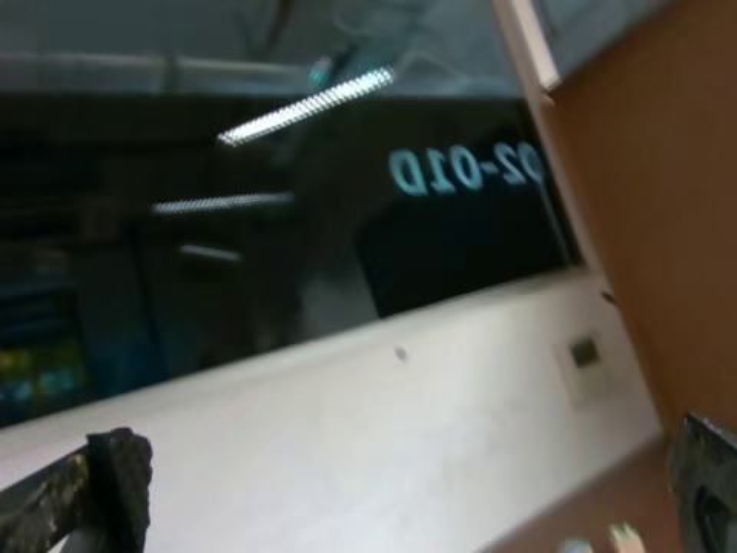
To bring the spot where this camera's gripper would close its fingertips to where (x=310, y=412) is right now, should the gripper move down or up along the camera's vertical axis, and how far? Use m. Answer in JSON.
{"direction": "down", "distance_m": 0.158}

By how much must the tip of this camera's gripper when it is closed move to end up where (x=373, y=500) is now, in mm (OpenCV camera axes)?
(5, 289, 623)

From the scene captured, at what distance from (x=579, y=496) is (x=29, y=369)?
0.883m

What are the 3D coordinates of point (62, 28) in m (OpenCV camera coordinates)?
(-0.644, -0.523, 1.077)

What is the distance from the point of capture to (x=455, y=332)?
0.858 m

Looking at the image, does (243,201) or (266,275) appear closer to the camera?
(266,275)

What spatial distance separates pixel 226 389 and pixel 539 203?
103.7cm

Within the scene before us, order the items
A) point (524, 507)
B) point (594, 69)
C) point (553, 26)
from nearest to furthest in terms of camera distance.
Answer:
point (524, 507)
point (594, 69)
point (553, 26)

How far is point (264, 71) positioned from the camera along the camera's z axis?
4.110ft

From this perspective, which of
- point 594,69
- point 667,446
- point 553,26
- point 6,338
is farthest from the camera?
point 553,26

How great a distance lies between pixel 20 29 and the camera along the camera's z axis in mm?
1037

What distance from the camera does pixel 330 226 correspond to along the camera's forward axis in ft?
3.623

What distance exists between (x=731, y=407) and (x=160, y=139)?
1.270 meters

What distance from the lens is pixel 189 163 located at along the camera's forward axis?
1.055m

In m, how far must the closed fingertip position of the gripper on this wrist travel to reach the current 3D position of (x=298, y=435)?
0.634

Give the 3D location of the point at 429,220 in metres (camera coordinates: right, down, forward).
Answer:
(0.151, -0.138, 1.225)

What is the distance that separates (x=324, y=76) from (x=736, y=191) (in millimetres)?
995

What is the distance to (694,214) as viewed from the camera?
3.040ft

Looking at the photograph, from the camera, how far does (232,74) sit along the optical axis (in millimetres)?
1218

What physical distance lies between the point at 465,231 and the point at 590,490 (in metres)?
0.640

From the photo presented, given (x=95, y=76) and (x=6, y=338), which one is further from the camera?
(x=95, y=76)

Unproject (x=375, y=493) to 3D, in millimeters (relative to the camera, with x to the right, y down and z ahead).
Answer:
(11, 316, 722)

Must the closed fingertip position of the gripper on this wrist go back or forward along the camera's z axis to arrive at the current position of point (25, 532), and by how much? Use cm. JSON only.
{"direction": "back", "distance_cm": 3.0}

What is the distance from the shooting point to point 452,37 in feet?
5.202

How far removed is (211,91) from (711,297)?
115.9 centimetres

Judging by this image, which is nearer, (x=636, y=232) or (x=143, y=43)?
(x=636, y=232)

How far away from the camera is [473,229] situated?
1245 millimetres
